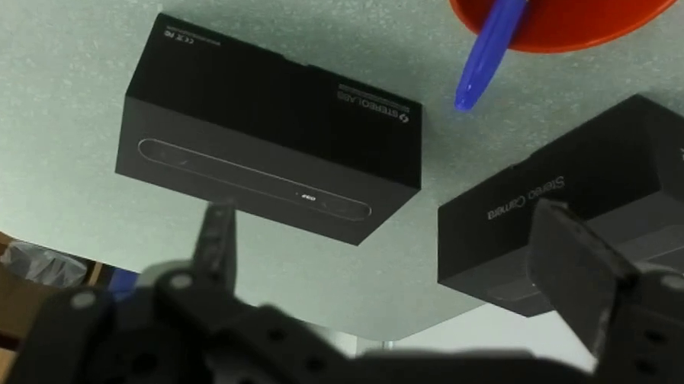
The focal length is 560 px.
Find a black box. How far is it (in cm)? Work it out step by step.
Position in the image: (258, 132)
Opposite edges: (127, 89), (418, 189)
Apparent size = √((418 − 127)² + (189 − 89)²) = 308 px
Actual size ≈ 20.1 cm
Distance from the camera = focal length × actual size ÷ apparent size = 560 × 20.1 ÷ 308 = 36.5 cm
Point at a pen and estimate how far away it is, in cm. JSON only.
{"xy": [502, 21], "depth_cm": 23.1}
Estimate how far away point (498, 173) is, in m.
0.47
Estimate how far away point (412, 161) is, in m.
0.39
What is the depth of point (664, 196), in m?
0.33
